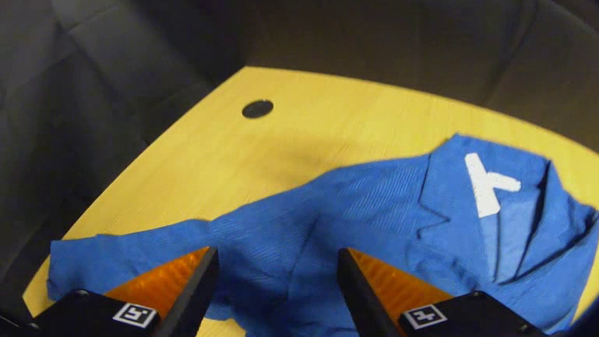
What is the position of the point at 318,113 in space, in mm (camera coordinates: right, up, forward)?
(30, 94, 366)

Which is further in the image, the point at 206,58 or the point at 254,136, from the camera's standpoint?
the point at 206,58

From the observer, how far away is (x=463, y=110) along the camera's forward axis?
0.328 meters

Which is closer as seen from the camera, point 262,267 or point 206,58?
point 262,267

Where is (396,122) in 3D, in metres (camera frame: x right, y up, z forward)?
(0.138, 0.072, 0.329)

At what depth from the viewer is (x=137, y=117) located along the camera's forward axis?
582 millimetres

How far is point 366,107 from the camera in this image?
0.360 meters

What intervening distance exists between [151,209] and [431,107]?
439 millimetres

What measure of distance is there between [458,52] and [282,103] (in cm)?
29.4

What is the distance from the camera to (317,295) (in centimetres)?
19.4

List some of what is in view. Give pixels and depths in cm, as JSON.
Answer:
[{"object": "yellow wooden table", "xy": [320, 113], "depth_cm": 36.5}, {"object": "blue garment", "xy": [368, 222], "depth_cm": 23.3}]

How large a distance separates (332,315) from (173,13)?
62.4 centimetres

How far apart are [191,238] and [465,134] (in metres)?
0.382

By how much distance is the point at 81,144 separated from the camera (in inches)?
20.73

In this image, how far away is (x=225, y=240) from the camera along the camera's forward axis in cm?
23.6

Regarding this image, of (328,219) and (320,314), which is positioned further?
(328,219)

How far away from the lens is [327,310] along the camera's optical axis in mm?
180

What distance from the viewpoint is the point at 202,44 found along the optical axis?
18.18 inches
